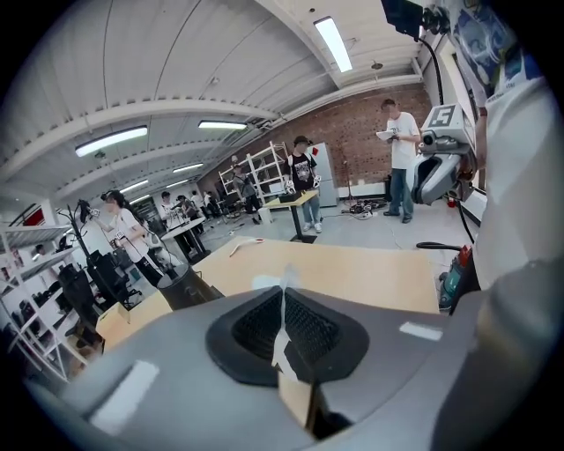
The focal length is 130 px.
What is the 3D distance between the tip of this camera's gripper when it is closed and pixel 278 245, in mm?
548

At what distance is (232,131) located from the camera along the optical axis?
3.394m

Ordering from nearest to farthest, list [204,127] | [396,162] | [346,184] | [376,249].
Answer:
[376,249]
[396,162]
[204,127]
[346,184]

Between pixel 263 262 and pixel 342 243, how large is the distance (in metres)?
1.500

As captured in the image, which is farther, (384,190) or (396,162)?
(384,190)

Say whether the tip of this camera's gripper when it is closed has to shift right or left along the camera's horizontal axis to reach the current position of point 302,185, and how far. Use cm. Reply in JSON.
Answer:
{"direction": "right", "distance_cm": 31.9}

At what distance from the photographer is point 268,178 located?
4097 millimetres

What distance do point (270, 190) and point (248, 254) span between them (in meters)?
3.652

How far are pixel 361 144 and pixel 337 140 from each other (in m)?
0.576

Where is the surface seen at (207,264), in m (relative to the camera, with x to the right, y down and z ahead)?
(-0.405, 0.229, 0.660)

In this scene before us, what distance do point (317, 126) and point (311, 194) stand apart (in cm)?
240.9

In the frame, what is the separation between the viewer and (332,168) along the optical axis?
9.651 ft

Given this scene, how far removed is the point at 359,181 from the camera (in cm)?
288.7

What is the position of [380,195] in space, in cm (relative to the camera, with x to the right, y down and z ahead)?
(238.0, -65.8, 271.0)

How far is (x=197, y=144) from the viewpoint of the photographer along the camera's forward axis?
324.1 cm

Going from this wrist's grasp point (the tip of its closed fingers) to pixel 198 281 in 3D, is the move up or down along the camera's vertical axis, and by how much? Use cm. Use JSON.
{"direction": "down", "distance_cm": 10.7}

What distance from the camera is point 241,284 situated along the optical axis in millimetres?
460

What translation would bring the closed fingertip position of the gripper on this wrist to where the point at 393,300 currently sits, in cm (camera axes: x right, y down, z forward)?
(26.3, 13.4, 12.4)

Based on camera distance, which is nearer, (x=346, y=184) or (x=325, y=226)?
(x=325, y=226)

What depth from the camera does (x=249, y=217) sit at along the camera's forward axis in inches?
174.91

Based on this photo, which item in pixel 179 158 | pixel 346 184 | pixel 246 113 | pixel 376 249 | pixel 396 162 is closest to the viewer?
pixel 376 249

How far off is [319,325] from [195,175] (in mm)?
6902

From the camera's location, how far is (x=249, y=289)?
16.72 inches

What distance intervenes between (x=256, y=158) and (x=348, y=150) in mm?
2666

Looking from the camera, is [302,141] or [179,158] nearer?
[302,141]

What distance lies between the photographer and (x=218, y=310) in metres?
0.061

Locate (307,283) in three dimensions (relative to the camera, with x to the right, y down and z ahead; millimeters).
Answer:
(84, 185, 384)
